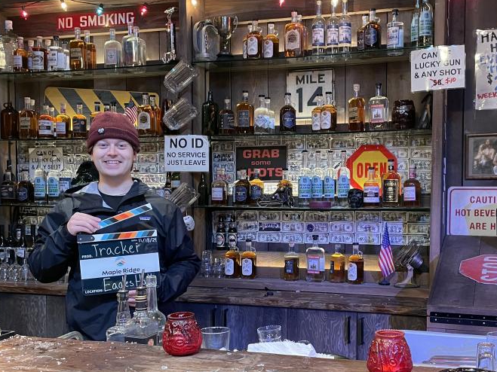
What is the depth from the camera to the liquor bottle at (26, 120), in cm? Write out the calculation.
Opposite edges: (28, 97), (27, 139)
Physical size across the view ≈ 26.9 cm
Size in the image = √((28 − 27)² + (139 − 97)²) = 42 px
Focal length ≈ 590 px
Depth = focal length × physical size / size in the image = 590 × 26.9 / 42 = 377.9 cm
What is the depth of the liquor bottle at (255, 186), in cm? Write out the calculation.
Opposite edges: (256, 169), (256, 202)
Physical size across the view ≈ 19.1 cm
Size in the image = 202 − 169 = 33 px
Depth = focal length × physical size / size in the image = 590 × 19.1 / 33 = 341.5 cm
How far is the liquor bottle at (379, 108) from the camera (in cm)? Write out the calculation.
Opposite edges: (378, 83), (377, 128)
Physical size across the view ≈ 24.7 cm
Size in the image = √((378 − 377)² + (128 − 83)²) = 45 px
Depth = focal length × physical size / size in the image = 590 × 24.7 / 45 = 323.8 cm
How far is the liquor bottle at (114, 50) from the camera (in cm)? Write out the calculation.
Opposite edges: (112, 28), (113, 67)
Physical size across the view ≈ 23.8 cm
Size in the image = √((113 − 112)² + (67 − 28)²) = 39 px
Depth = focal length × physical size / size in the image = 590 × 23.8 / 39 = 360.1 cm
